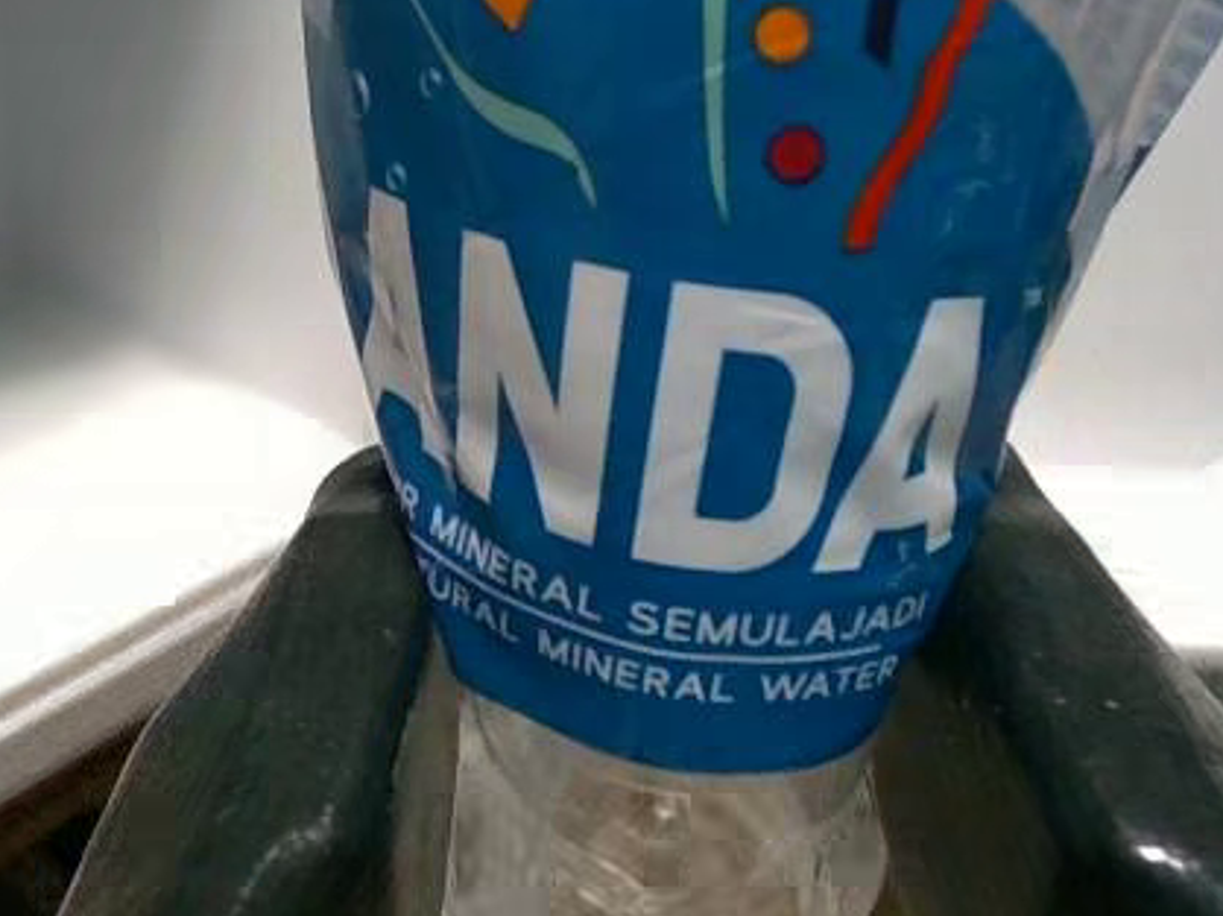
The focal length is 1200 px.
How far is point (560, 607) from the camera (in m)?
0.065
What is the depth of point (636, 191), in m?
0.056
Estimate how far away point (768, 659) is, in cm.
6.5
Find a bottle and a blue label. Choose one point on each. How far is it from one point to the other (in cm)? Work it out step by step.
Bottle: pixel (697, 326), depth ~ 5.8 cm
Blue label: pixel (741, 460), depth ~ 6.0 cm
Gap in the image plane ~ 0.7 cm
Depth gap = 6.0 - 5.8 = 0.2 cm
Straight-line distance = sqrt(gap in the image plane**2 + depth gap**2) = sqrt(0.7**2 + 0.2**2) = 0.7 cm
